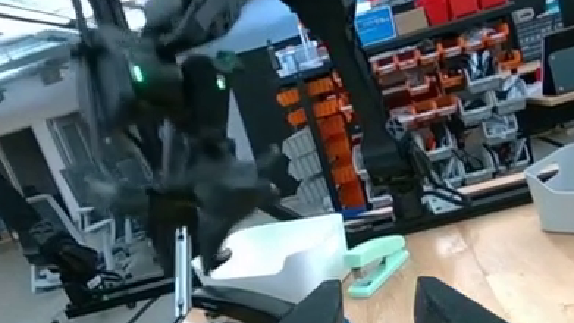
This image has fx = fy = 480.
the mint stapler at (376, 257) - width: 6 centimetres
